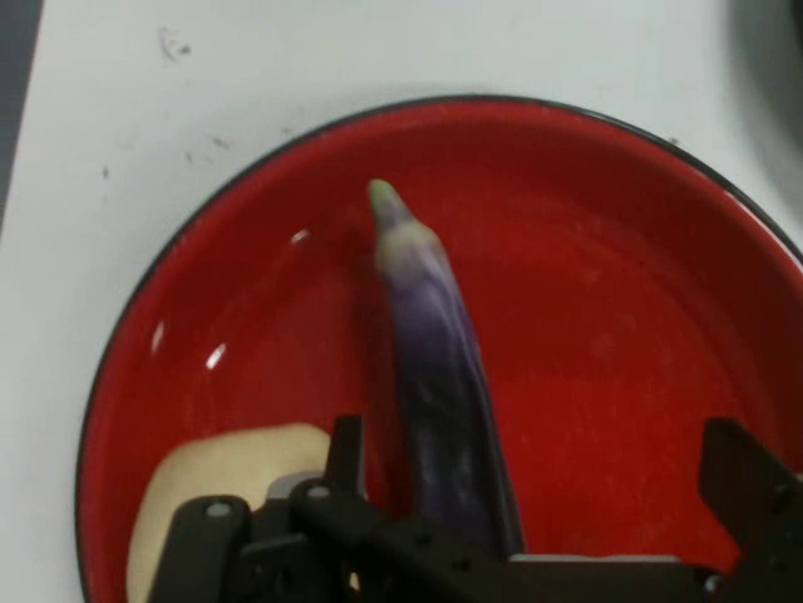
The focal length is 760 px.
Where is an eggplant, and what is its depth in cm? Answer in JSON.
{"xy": [433, 376], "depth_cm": 24.4}
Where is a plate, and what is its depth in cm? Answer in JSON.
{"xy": [602, 251], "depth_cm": 26.7}
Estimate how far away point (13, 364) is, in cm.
28.8
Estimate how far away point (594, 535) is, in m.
0.254
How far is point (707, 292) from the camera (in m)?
0.259
